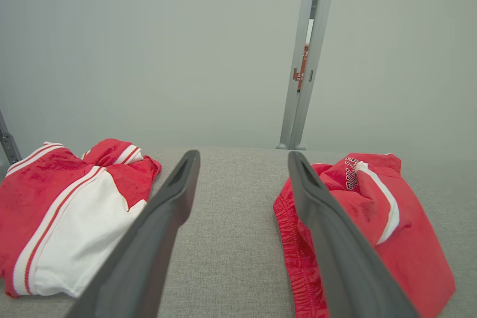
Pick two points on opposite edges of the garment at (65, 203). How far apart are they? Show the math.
True size ≈ 21.9 cm
Endpoints: (6, 292), (109, 139)
Size in pixels = √((109 - 6)² + (292 - 139)²) = 184 px
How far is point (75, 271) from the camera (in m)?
0.19
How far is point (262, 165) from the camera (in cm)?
40.5
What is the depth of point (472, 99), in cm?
72.6
